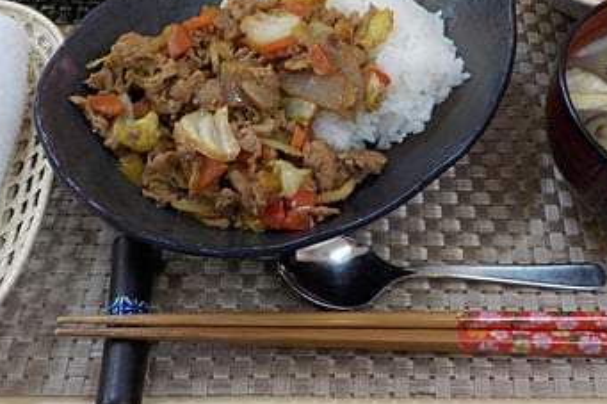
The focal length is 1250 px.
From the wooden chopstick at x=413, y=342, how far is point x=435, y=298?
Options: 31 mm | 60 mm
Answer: 31 mm
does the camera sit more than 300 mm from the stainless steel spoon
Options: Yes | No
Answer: Yes
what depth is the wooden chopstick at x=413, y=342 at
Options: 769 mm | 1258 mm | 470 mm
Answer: 470 mm
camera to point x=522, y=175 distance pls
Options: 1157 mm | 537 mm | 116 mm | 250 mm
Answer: 537 mm
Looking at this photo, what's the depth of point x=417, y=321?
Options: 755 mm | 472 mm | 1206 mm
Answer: 472 mm
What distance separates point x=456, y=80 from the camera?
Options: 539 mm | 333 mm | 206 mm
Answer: 539 mm
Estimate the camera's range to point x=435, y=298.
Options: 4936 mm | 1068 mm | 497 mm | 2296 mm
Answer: 497 mm
